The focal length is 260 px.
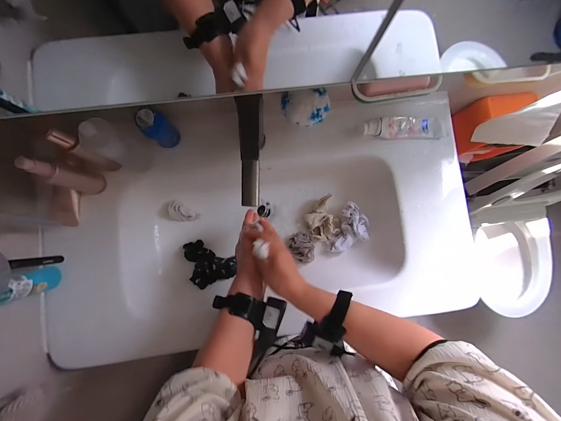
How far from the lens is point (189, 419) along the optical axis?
0.294 metres

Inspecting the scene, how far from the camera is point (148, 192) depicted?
0.573 meters

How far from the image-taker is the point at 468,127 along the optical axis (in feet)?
2.131

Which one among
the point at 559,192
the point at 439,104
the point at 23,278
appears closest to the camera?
the point at 23,278

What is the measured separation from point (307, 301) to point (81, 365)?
0.463 metres

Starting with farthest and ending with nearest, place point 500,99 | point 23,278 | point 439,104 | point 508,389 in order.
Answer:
point 500,99
point 439,104
point 23,278
point 508,389

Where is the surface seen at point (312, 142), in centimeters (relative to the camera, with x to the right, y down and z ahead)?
(7.5, -16.2, 61.2)

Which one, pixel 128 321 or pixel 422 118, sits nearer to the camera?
pixel 128 321

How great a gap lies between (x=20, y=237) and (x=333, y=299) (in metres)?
0.585

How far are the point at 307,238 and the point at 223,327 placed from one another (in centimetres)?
30.6

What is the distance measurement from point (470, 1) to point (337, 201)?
2081mm

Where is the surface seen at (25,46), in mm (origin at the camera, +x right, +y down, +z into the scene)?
(-573, -368, 573)

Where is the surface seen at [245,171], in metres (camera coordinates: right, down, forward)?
(-0.057, -0.065, 0.425)

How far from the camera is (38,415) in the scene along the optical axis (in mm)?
372

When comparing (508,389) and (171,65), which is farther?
(171,65)

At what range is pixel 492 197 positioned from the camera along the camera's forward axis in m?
0.906

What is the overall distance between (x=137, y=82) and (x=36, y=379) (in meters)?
0.617

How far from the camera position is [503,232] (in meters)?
1.141

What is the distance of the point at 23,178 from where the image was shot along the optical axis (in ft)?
1.630

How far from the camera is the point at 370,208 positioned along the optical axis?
24.34 inches

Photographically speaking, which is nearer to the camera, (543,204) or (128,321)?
(128,321)

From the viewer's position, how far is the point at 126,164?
0.528 metres

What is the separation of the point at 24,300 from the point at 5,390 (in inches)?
5.70
